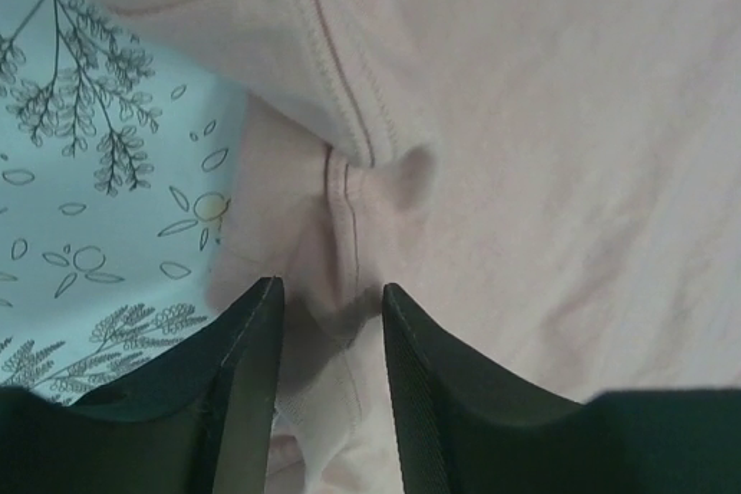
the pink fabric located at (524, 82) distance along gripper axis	7.2 centimeters
